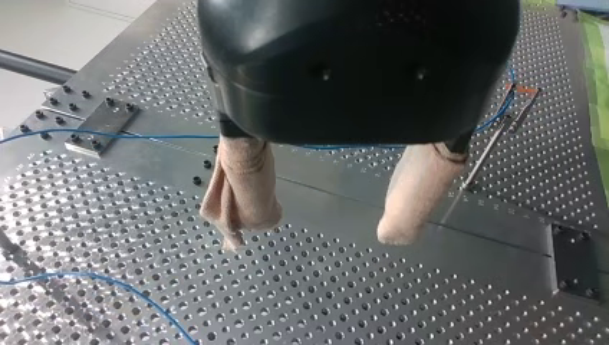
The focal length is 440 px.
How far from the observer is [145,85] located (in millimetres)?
654

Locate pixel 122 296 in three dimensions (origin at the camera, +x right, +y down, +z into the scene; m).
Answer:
(-0.188, 0.112, 0.442)

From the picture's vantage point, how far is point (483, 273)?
0.507m

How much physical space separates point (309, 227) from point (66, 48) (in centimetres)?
176.0

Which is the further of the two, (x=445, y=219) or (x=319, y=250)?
(x=445, y=219)

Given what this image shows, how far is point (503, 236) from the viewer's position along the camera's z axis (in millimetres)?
546

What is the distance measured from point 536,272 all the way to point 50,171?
59.4 cm

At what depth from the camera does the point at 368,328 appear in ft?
1.471

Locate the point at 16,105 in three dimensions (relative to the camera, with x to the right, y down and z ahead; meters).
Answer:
(-1.085, -0.297, 1.618)

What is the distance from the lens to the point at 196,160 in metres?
0.571

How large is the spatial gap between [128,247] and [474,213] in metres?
0.421

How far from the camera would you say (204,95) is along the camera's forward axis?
2.148ft

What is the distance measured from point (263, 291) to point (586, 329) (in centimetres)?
35.4

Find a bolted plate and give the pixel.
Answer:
[99,125]

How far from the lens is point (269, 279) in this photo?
1.547 ft

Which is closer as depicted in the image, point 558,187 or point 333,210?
point 333,210

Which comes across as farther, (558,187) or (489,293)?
(558,187)

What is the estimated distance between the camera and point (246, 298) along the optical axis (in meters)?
0.454
